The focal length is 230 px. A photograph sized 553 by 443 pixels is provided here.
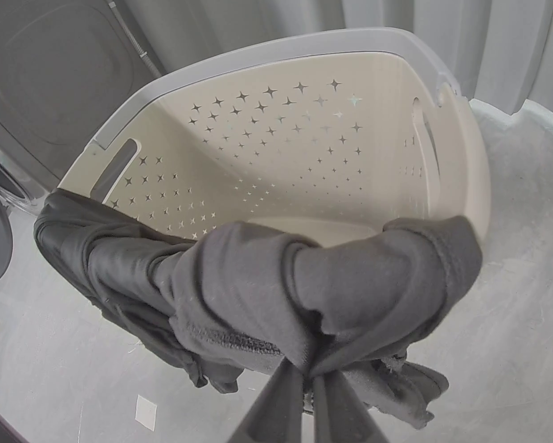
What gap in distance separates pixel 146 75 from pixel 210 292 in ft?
2.12

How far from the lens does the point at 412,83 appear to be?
6.45 inches

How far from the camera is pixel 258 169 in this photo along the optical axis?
407 millimetres

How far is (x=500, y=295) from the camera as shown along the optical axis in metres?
0.29

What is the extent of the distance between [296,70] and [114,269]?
0.27 m

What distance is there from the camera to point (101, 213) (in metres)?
0.26

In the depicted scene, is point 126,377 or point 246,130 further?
point 126,377

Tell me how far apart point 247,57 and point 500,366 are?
0.59 metres

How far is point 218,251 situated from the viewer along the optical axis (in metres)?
0.10

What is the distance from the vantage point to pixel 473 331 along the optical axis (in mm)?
280

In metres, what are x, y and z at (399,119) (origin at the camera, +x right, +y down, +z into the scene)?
(0.129, -0.111, 0.216)

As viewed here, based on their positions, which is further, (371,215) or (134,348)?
(134,348)

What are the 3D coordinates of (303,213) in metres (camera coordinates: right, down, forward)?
(0.056, -0.017, 0.478)

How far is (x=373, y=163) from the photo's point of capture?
12.03 inches

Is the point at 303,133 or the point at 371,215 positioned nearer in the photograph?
the point at 303,133

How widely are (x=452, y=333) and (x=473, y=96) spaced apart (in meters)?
0.69

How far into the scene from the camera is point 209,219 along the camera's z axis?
1.532 feet

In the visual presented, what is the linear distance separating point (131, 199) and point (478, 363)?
0.60 metres

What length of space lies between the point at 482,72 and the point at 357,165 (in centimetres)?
58.2

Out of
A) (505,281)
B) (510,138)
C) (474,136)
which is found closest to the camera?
(474,136)

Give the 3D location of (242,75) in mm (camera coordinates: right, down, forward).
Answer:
(-46, -182, 265)

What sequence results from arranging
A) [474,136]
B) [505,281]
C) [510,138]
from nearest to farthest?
[474,136] → [505,281] → [510,138]

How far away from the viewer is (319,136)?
30.8cm
